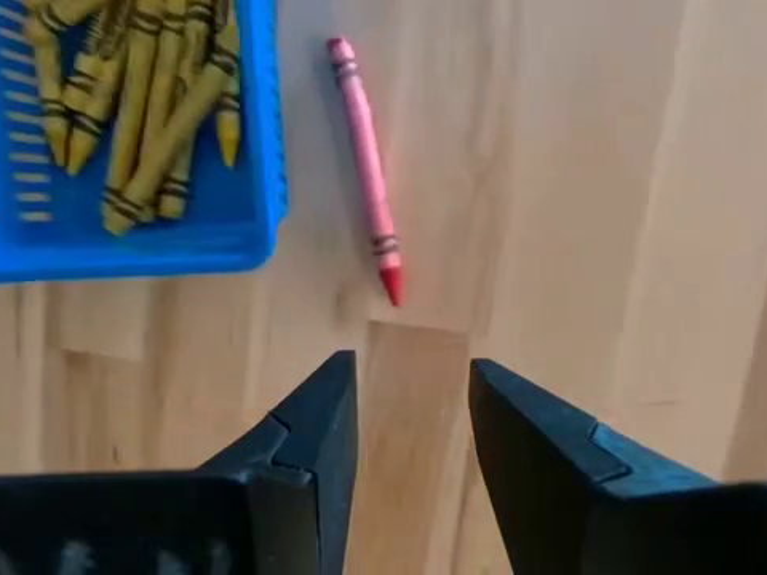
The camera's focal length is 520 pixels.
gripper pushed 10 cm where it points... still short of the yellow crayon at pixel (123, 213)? No
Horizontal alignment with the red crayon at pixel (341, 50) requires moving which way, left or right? Left
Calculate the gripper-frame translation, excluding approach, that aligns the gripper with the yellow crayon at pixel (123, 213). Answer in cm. Left: 10 cm, up: 2 cm
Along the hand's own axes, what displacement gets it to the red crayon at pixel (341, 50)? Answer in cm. Left: 2 cm, up: 7 cm, forward: 10 cm
